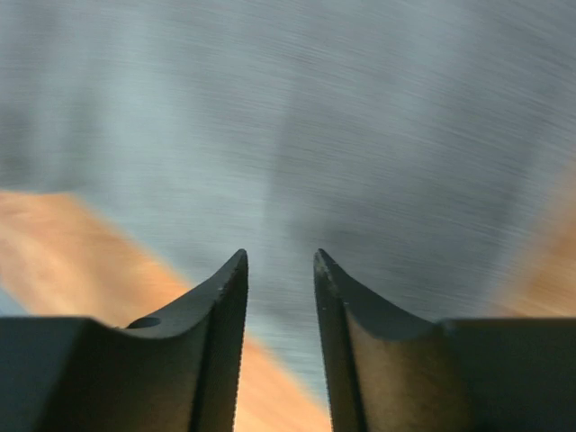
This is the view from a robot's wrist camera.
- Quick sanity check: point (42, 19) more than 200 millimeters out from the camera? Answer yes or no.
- yes
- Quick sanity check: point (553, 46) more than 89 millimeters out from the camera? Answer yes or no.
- yes
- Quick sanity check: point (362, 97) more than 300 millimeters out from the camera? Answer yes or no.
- no
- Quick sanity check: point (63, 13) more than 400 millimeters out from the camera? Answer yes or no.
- no
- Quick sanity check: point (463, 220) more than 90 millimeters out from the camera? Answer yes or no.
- yes
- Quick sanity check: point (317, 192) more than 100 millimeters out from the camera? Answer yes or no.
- yes
